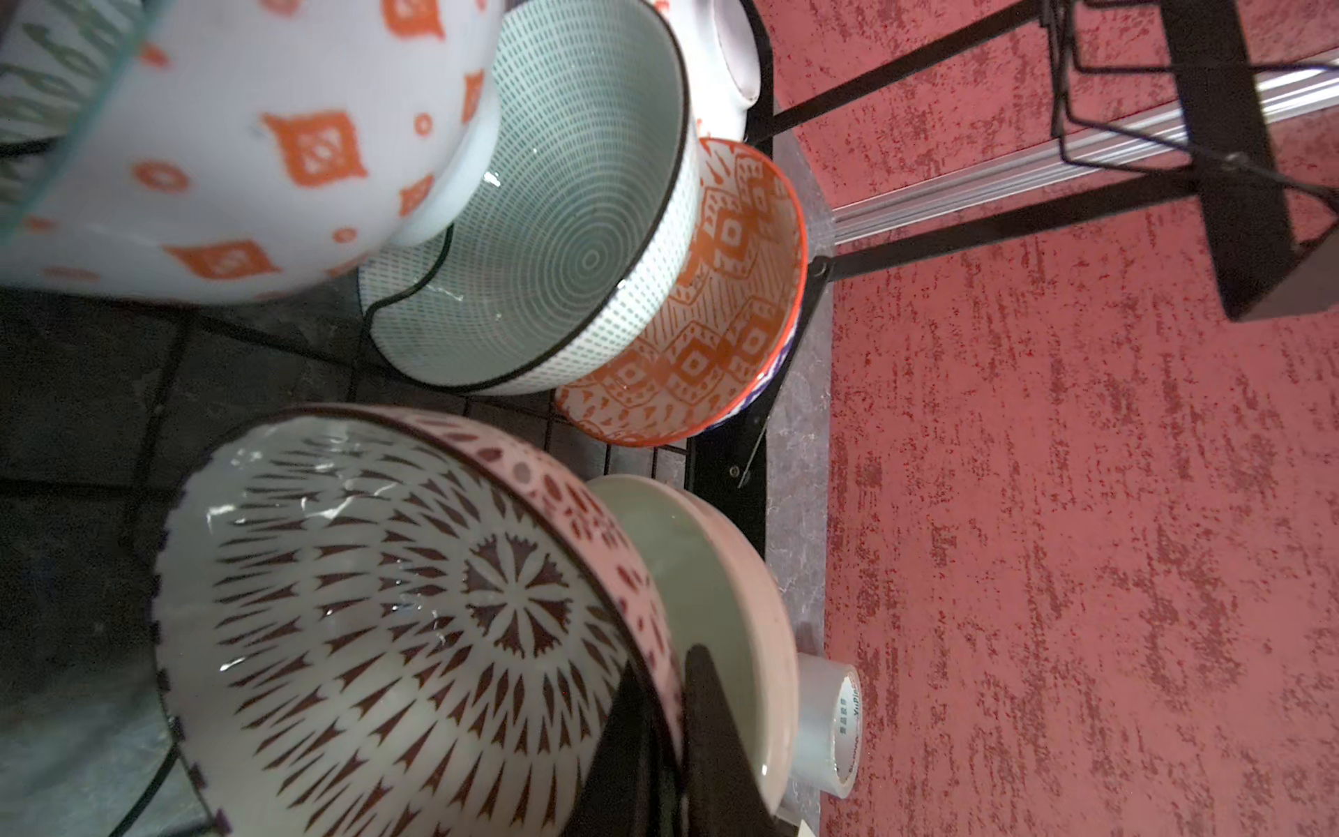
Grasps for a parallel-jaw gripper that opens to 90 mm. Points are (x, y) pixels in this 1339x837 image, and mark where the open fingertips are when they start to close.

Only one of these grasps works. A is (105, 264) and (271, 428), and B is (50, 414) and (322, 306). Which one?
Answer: A

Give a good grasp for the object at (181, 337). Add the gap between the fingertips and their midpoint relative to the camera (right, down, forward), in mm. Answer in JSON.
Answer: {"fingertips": [[99, 237], [298, 442]], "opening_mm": 59, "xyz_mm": [-117, -14, 122]}

